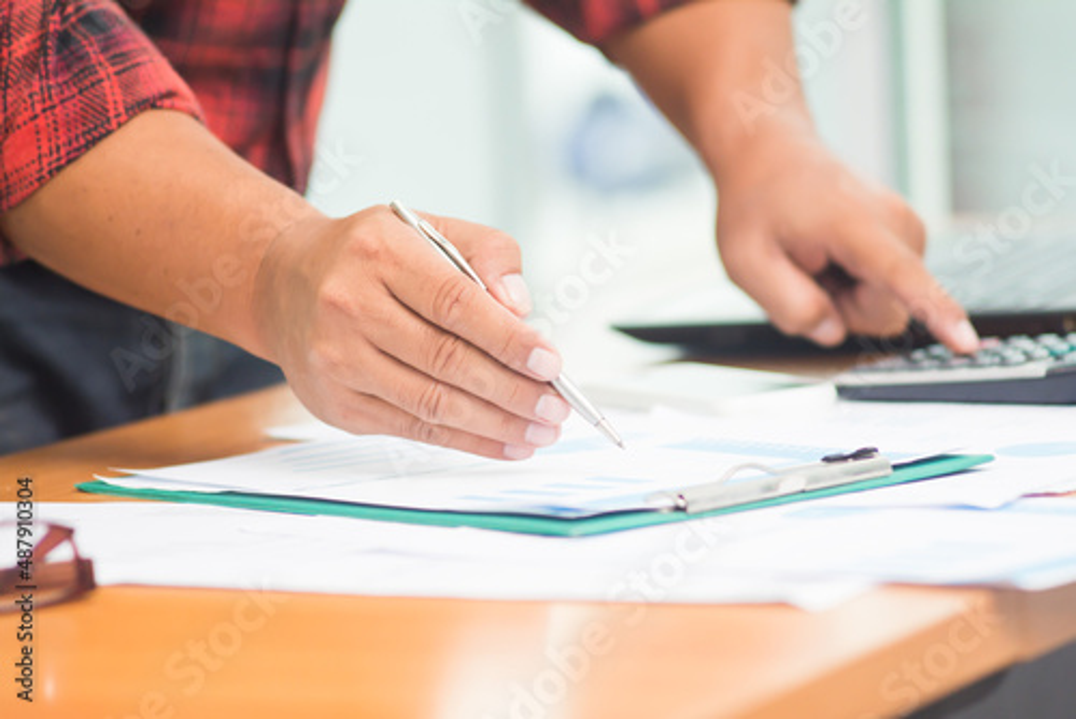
Compute the norm of the vector from the silver pen @ [474, 276] to the clipboard @ [599, 522]. Use cm. Answer in a sentence. -> Taking depth into account, the silver pen @ [474, 276] and the clipboard @ [599, 522] are 14.7 cm apart.
For this image, is point [108, 160] less than 60 cm away from the camera? -> no
Estimate how far from the lens point [128, 190] is. Use cm. Answer in a sentence. -> Along the camera's viewing axis, point [128, 190] is 86.1 cm out.
Give me the range from the camera to the silver pen @ [474, 276]. Use cm. Answer in a sentence. -> Measured from the camera, the silver pen @ [474, 276] is 77.4 cm away.
Along the optical axis, what's the offset from the clipboard metal clip @ [775, 483] to point [814, 220]? Use cm. Answer in a sentence. -> Subtracting the depth of the clipboard metal clip @ [775, 483] from that of point [814, 220] gives 34.5 cm.
camera to the clipboard @ [599, 522] distance pls
Use cm. Answer in a sentence. -> Looking through the camera, the clipboard @ [599, 522] is about 66.4 cm away.
